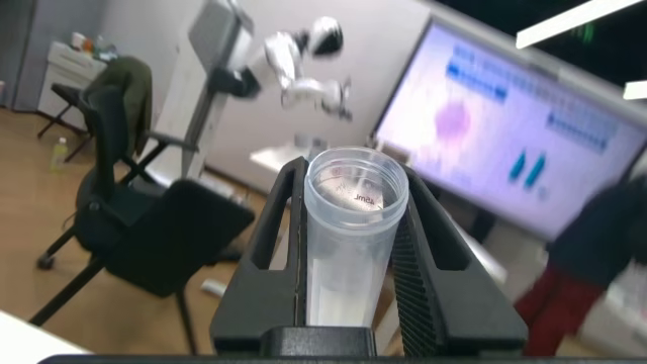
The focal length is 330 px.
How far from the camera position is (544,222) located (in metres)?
2.641

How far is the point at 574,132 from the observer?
2479mm

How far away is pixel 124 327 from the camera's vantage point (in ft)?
3.939

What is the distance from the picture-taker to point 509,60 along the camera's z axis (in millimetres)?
2438

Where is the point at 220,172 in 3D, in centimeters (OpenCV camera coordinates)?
(-96.7, -12.7, 317.6)

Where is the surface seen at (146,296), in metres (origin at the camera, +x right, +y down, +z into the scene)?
(-0.738, 0.470, 1.376)

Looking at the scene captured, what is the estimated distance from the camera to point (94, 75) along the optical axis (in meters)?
2.576

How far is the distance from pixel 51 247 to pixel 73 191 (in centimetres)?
70.4

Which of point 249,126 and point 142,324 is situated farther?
point 249,126

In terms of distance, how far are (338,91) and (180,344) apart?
3.957 ft

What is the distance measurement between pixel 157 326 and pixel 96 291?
284 mm

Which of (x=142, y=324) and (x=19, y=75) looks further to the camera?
(x=19, y=75)

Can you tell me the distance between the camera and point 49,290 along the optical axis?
3.931 feet

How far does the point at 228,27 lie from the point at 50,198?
4.272 feet

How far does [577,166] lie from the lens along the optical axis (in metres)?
2.524

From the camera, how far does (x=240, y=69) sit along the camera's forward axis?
1.887 meters

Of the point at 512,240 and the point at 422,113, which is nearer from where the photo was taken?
the point at 422,113
